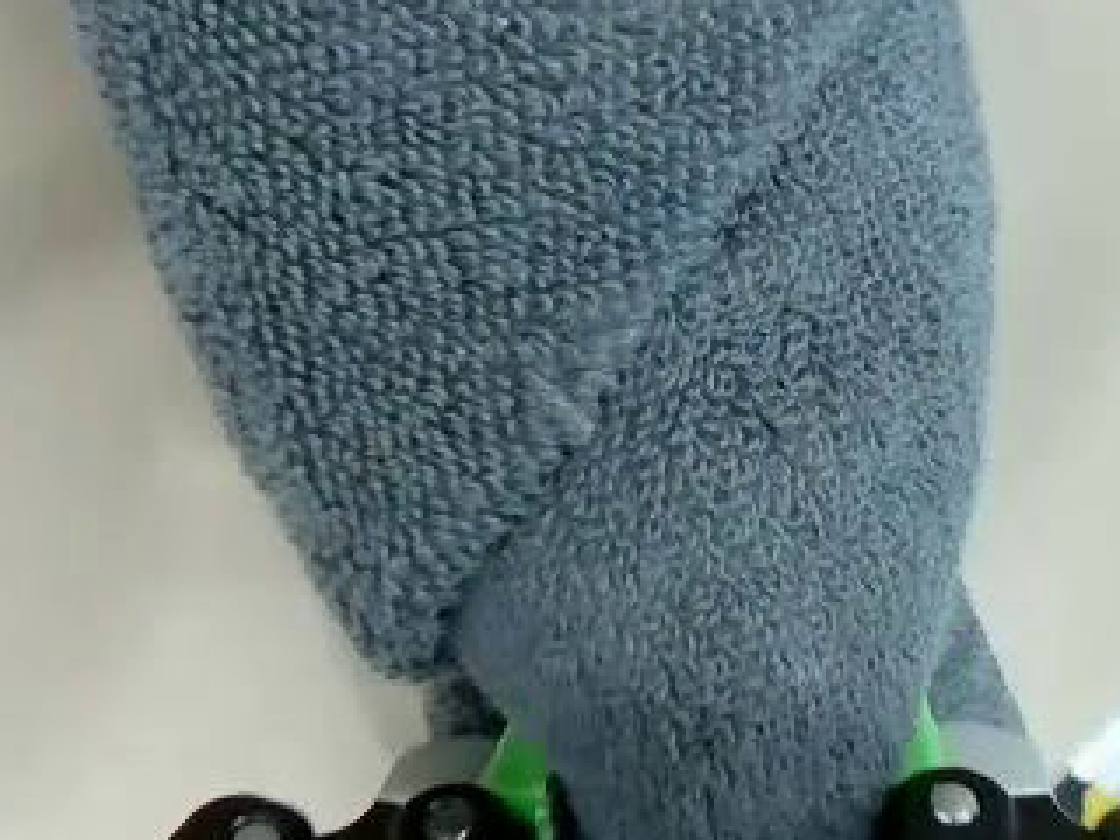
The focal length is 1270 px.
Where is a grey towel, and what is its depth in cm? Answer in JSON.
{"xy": [579, 260], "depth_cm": 10.2}
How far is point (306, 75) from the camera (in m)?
0.096
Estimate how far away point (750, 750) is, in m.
0.107
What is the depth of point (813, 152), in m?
0.106
